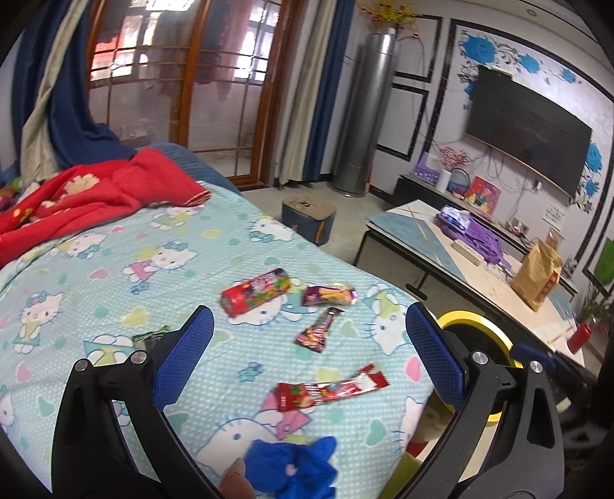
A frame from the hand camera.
> Working up from the photo's lower edge, would the long flat red wrapper seen at x=330, y=390 be met later than the red candy tube?
No.
> A list sorted from nearest to farthest from the camera puts the long flat red wrapper seen at x=330, y=390 before the red candy tube. Is that order wrong or correct?
Correct.
> Zoomed in at the top of this image and scrolling down, which of the long flat red wrapper seen at x=330, y=390 or the purple bar wrapper seen at x=328, y=296 comes into view first?
The purple bar wrapper.
